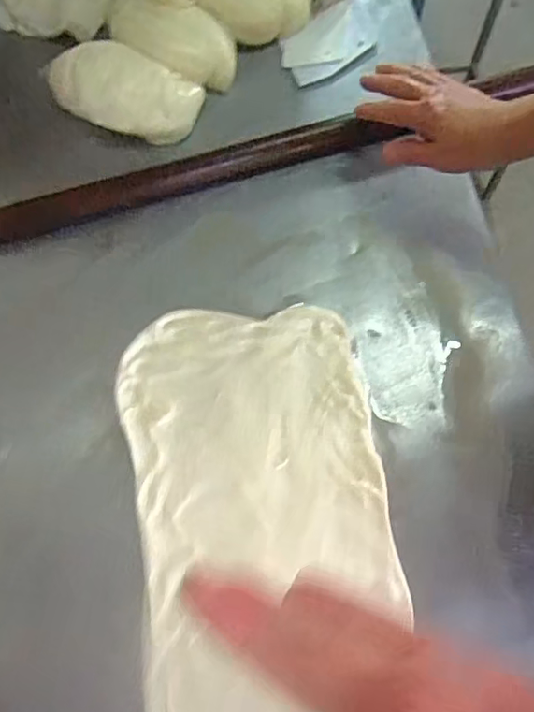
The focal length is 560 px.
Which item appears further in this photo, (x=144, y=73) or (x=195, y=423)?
(x=144, y=73)

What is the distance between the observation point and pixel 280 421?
0.60 metres

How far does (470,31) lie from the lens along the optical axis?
5.485ft

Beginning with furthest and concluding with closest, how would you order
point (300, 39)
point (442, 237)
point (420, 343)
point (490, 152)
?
1. point (300, 39)
2. point (442, 237)
3. point (420, 343)
4. point (490, 152)

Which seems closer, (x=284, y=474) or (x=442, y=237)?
(x=284, y=474)

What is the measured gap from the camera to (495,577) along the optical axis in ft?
1.82

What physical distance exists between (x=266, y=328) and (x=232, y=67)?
36.4 cm

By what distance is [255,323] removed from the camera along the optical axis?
63.8 cm

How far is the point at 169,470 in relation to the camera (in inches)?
23.03

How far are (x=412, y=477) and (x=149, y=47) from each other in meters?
0.61

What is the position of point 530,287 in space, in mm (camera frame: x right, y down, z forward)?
(862, -214, 1839)

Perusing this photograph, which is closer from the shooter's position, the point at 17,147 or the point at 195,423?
the point at 195,423

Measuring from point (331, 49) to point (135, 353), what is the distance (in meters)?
0.49

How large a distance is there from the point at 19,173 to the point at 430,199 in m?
0.53

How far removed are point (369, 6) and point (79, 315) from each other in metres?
0.58

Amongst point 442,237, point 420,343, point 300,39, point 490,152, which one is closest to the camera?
point 490,152

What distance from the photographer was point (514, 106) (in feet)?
1.75

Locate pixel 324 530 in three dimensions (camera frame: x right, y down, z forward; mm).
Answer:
(60, 182, 563)

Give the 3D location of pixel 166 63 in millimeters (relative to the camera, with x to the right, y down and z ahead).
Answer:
(-124, -360, 729)

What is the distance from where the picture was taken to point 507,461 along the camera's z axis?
59.3 centimetres

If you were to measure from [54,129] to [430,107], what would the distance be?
19.10 inches

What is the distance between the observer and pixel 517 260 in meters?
1.81

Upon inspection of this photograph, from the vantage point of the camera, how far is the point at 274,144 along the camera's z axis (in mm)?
704
